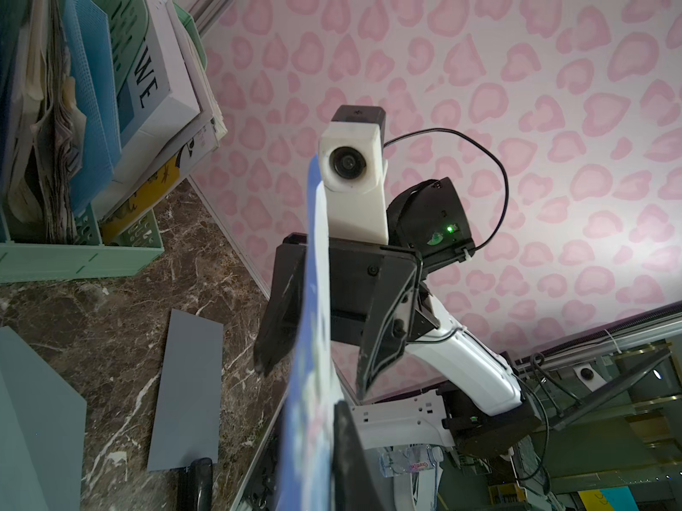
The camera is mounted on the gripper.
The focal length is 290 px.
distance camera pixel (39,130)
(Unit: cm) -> 21.9 centimetres.
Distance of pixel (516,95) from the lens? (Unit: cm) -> 56.1 centimetres.
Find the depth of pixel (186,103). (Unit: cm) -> 31.7 centimetres.
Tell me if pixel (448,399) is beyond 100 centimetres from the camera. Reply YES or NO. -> NO.
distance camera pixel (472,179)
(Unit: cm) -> 62.8 centimetres.
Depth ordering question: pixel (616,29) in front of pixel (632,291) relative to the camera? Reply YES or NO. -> YES.
